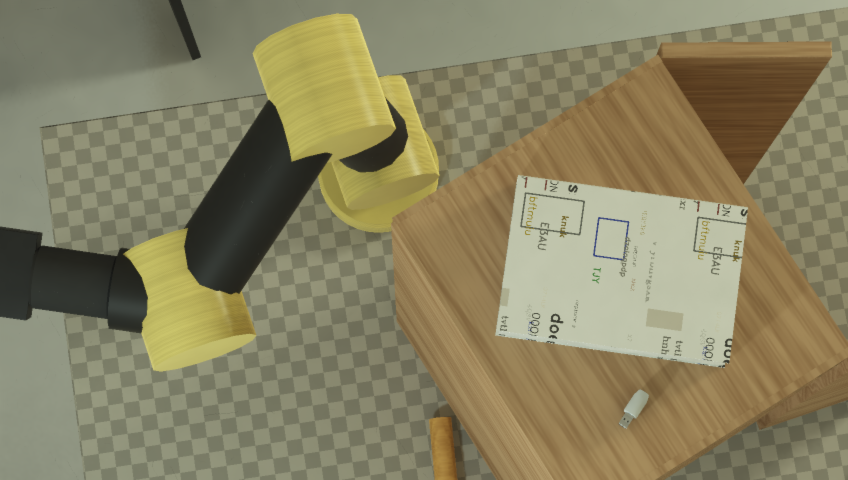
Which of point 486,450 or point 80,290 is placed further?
point 486,450

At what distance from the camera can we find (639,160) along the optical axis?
2018mm

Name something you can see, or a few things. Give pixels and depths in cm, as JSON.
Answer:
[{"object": "plug", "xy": [634, 408], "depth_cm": 196.7}]

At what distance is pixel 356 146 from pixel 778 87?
0.40 meters

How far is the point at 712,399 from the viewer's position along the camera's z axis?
1.98m

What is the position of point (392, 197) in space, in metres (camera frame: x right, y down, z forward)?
(-0.034, -0.046, 2.485)

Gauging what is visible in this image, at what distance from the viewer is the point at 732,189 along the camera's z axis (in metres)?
2.01

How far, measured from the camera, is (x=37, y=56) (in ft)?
11.33

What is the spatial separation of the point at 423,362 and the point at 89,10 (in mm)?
1132

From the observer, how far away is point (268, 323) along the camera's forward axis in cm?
259.5

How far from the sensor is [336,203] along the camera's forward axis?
2.58 meters

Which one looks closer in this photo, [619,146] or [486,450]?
[619,146]

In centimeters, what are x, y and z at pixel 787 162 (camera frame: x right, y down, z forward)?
(41.4, -8.8, 263.0)

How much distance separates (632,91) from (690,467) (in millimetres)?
671

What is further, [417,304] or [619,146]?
[417,304]

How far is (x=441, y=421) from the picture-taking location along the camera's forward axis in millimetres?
2550

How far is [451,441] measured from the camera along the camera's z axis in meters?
2.55

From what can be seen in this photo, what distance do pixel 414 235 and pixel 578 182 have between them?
0.15 meters
